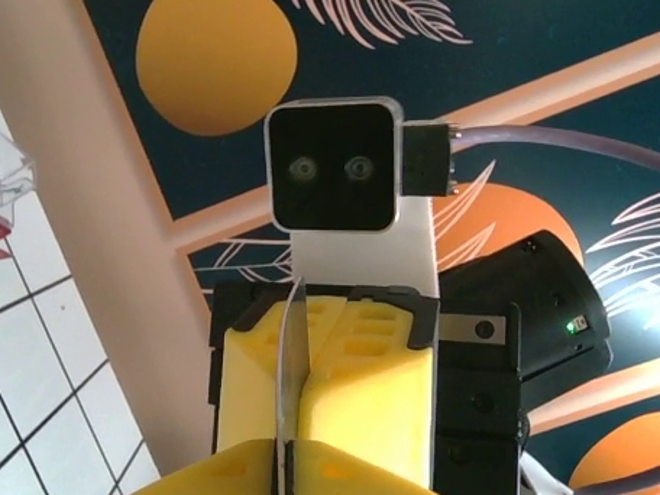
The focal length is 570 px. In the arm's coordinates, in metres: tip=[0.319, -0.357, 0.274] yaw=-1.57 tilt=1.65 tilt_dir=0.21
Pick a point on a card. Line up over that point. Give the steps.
Card: at (284, 381)
Spot straight below the gripper: left of the picture
Offset right in the picture ≈ -0.010 m (measured parallel to the ground, though from here the point appears right of the landing spot)
Offset up in the picture ≈ 0.009 m
Picture right, in the arm's axes = (cos(yaw), sin(yaw)) = (cos(-1.57), sin(-1.57)) = (0.001, -1.000)
Picture up, in the arm's axes = (-sin(yaw), cos(yaw)) = (1.000, 0.001)
Move = offset right · picture right + offset up · picture up = -0.010 · (0.001, -1.000) + 0.009 · (1.000, 0.001) = (0.009, 0.010) m
New position = tip + move = (0.319, -0.357) + (0.009, 0.010) = (0.328, -0.347) m
Length of the move = √(0.009² + 0.010²) = 0.013 m
Lined up to begin with (within 0.02 m)? 0.013 < 0.02, so yes
